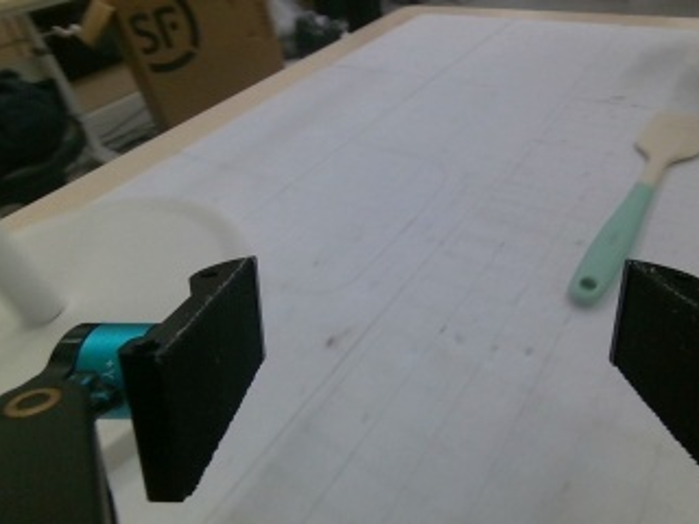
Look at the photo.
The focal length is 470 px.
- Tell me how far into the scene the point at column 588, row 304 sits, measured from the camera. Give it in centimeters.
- 21.1cm
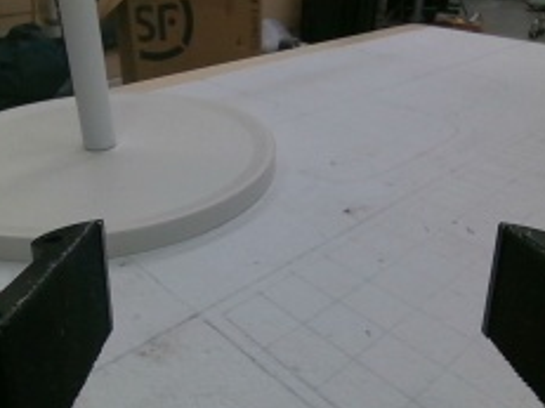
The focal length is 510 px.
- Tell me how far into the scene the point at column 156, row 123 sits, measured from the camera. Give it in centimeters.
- 33.6cm
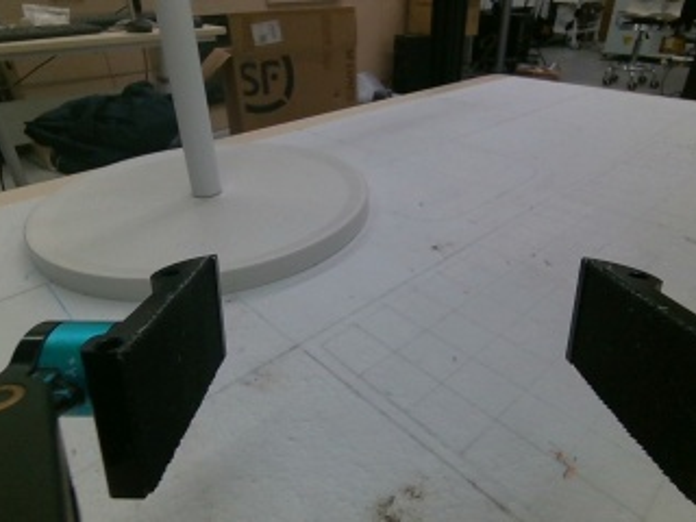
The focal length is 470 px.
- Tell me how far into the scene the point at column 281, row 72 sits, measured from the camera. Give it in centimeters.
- 181.5cm
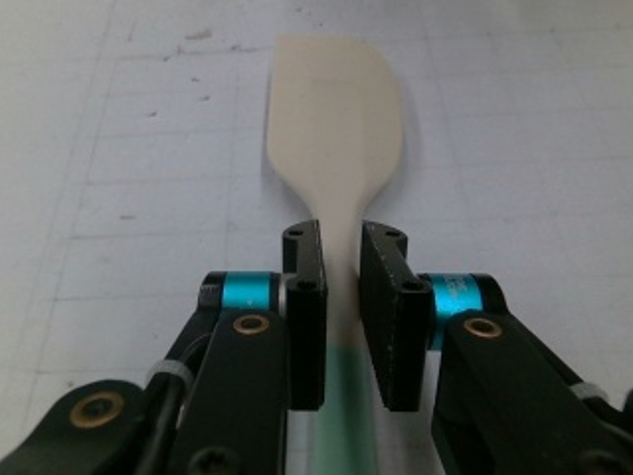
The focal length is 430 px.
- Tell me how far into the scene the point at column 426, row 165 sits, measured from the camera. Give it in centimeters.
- 14.7cm
